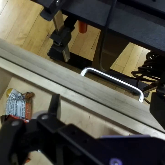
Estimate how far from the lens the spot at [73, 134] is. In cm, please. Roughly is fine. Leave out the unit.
9
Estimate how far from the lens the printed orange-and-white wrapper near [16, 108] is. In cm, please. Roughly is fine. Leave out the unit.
28
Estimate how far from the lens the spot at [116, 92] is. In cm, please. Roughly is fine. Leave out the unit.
20
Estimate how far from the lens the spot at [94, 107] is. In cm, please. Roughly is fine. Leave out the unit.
21
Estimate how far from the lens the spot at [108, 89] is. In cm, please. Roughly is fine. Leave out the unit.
20
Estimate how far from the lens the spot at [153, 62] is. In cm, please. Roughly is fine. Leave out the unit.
34
